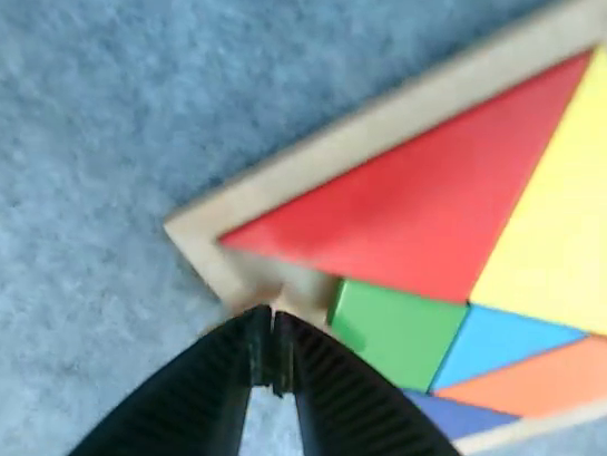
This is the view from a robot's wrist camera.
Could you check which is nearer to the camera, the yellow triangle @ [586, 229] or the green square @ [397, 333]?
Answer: yellow triangle
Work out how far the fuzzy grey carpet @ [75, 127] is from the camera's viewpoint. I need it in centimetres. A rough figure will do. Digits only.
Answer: 13
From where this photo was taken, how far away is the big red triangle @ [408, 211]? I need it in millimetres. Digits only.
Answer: 123
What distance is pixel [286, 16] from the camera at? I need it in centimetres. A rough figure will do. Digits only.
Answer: 11
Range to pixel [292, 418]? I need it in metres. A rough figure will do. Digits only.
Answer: 0.18
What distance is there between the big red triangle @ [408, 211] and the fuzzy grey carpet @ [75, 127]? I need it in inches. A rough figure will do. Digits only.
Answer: 3
